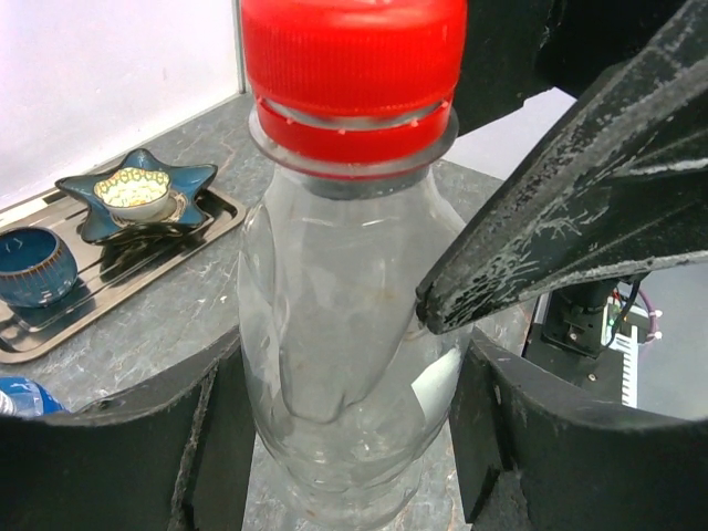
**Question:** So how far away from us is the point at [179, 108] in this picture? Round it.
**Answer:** 85 cm or so.

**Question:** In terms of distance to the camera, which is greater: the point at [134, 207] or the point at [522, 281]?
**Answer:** The point at [134, 207] is further away.

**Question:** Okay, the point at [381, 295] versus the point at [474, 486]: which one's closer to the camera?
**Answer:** The point at [381, 295] is the nearer one.

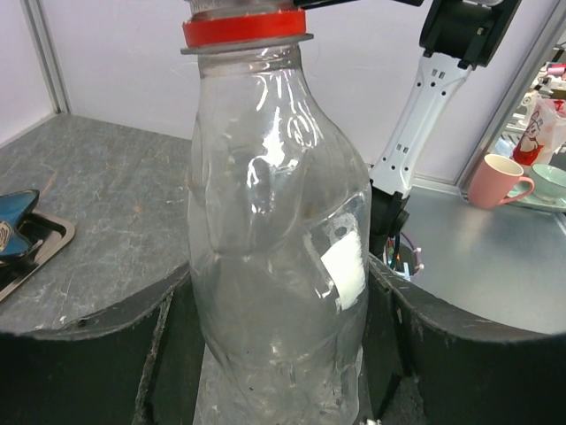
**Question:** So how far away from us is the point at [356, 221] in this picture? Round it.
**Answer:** 10 cm or so.

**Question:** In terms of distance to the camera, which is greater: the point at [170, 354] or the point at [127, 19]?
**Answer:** The point at [127, 19] is further away.

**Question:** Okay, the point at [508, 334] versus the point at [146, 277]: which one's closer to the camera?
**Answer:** The point at [508, 334] is the nearer one.

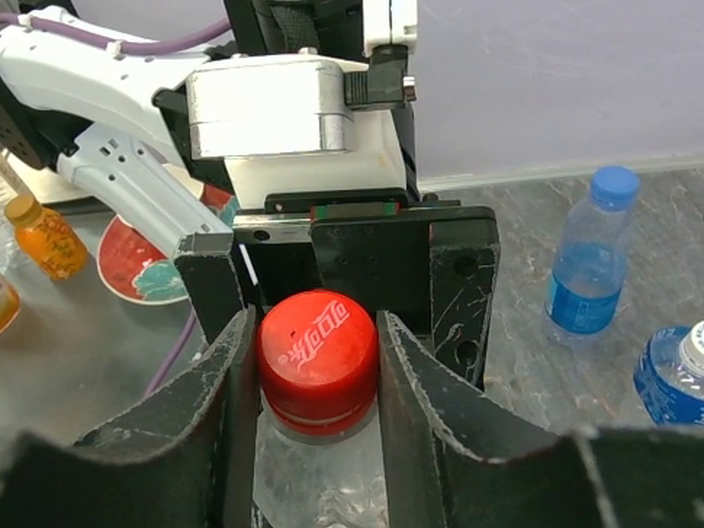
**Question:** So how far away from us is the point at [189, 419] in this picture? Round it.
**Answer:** 8 cm or so.

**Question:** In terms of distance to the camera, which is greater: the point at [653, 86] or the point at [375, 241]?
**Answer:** The point at [653, 86] is further away.

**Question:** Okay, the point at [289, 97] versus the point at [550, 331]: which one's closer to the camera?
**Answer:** The point at [289, 97] is the nearer one.

